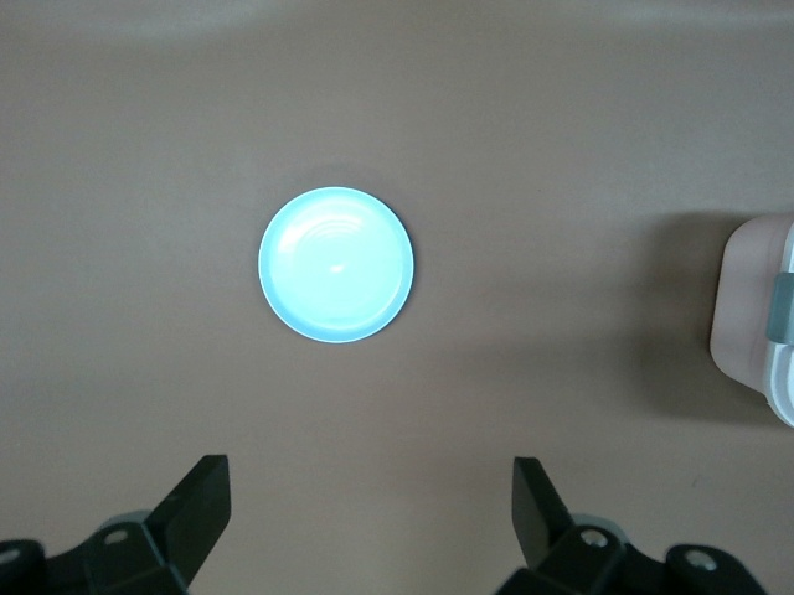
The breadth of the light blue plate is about 0.18 m.
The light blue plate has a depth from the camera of 0.58 m.
